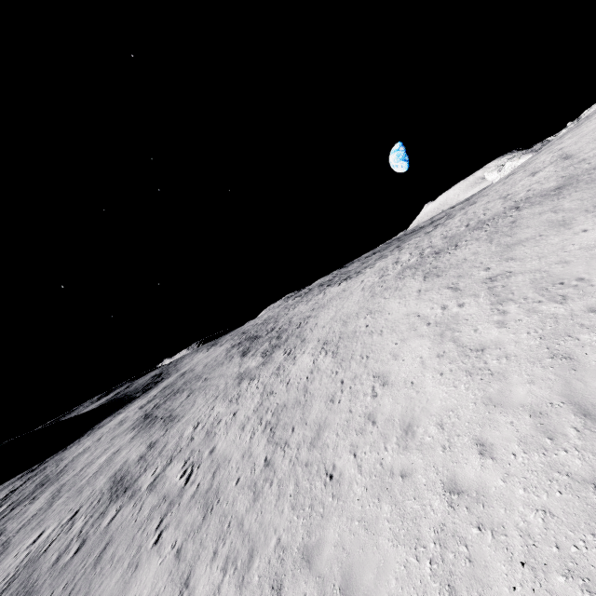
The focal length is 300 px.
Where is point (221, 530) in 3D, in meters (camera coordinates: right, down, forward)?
(-2.77, 8.38, 10.74)

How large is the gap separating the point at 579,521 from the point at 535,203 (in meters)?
14.6

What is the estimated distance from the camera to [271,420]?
51.0ft

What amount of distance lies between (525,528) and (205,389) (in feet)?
104

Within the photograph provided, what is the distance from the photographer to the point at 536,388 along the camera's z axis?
6.55 metres

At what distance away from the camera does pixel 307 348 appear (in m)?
22.3

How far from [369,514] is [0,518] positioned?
44.2 m

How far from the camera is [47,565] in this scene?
1705 centimetres

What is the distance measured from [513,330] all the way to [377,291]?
1450 centimetres

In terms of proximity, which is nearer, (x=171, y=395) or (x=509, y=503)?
(x=509, y=503)

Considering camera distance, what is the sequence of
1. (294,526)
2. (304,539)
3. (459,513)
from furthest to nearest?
(294,526) > (304,539) > (459,513)

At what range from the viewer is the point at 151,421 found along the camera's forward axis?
33.7 m

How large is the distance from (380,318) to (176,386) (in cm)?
4057

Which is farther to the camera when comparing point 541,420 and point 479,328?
point 479,328

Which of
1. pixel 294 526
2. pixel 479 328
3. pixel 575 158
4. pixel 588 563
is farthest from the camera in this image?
pixel 575 158

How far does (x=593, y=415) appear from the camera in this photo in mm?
5336

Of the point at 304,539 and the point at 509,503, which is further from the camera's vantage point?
the point at 304,539

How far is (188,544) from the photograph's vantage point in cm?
1127

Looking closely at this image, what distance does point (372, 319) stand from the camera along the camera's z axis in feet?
59.2

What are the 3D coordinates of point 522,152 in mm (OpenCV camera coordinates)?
(44786, -29023, 59344)

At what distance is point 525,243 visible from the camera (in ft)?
38.9

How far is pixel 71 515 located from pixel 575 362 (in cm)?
3080

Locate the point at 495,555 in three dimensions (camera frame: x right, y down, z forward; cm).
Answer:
(323, 421, 487)
